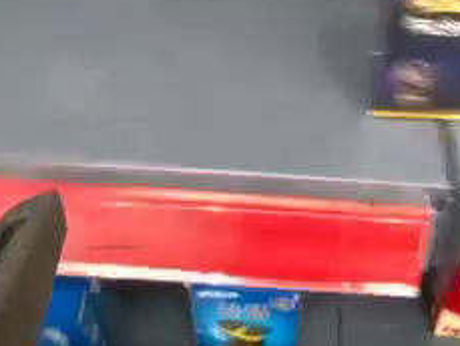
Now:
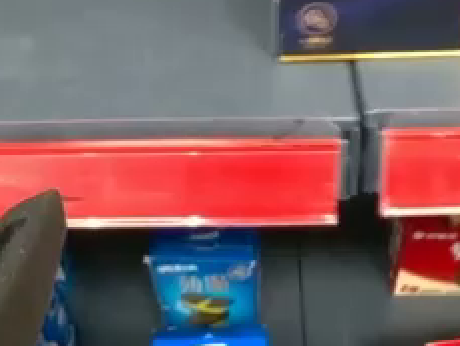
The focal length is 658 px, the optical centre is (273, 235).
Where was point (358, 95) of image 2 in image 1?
[451, 162]
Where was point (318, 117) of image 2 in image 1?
[405, 183]
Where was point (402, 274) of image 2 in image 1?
[445, 314]
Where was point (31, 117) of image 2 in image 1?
[102, 158]
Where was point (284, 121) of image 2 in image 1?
[372, 185]
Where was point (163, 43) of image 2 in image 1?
[243, 84]
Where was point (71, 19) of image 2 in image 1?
[146, 49]
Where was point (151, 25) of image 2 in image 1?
[230, 63]
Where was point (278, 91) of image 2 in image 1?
[365, 150]
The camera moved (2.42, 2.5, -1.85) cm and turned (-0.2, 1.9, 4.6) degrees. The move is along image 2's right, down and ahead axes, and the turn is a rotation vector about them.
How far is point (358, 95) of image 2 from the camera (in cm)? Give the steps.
Match in image 1: (451, 162)
Lens distortion: small
With the camera's turn undone = (451, 162) rotated by (0.2, -1.9, -4.6) degrees = (421, 147)
Disparity in x = 421 - 358 = 63 px
Pixels from centre = 421 - 273 = 148 px
Depth = (focal length * move right - pixels from centre * move ahead) / disparity = (658 * 2.42 - 148 * (-1.85)) / 63 = (1592.36 - (-273.8)) / 63 = 1866.16 / 63 = 29.6 cm
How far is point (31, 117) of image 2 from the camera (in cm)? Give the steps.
Match in image 1: (102, 158)
Lens distortion: small
With the camera's turn undone = (102, 158) rotated by (0.2, -1.9, -4.6) degrees = (73, 170)
Disparity in y = 170 - 117 = 53 px
Pixels from centre = 170 - 235 = -65 px
Depth = (focal length * move down - pixels from centre * move ahead) / disparity = (658 * 2.5 - (-65) * (-1.85)) / 53 = (1645 - 120.25) / 53 = 1524.75 / 53 = 28.8 cm
